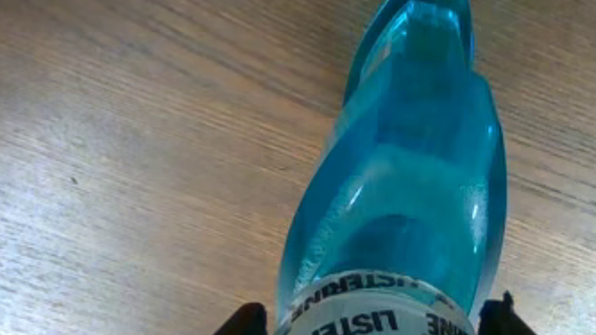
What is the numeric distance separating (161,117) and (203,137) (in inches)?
0.73

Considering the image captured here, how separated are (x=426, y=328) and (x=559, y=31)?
158 millimetres

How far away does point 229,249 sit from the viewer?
27.7cm

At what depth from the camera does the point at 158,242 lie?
0.28 m

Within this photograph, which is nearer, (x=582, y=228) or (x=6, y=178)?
(x=582, y=228)

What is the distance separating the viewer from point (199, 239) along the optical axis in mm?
277

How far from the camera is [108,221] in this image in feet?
0.93

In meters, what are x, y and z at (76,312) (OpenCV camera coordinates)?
(-0.110, 0.072, 0.316)

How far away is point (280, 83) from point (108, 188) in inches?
3.83

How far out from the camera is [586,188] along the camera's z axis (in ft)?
0.73

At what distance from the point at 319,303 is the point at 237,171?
0.565ft

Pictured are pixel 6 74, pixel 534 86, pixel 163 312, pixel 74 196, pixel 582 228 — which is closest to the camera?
pixel 534 86

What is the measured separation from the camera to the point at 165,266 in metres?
0.29

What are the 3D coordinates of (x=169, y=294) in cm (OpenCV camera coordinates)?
(-6.1, 6.1, 29.7)

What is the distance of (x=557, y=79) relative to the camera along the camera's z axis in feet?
0.68

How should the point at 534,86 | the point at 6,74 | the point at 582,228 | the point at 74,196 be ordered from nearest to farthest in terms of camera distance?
the point at 534,86
the point at 582,228
the point at 6,74
the point at 74,196

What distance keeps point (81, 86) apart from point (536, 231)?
0.20 meters

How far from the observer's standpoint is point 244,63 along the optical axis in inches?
9.09

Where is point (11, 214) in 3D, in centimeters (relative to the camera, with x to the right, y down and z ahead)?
(-13.2, 2.1, 29.3)

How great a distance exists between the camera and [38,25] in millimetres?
242

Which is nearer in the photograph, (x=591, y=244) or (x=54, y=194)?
(x=591, y=244)

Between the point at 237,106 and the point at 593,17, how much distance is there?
5.54 inches
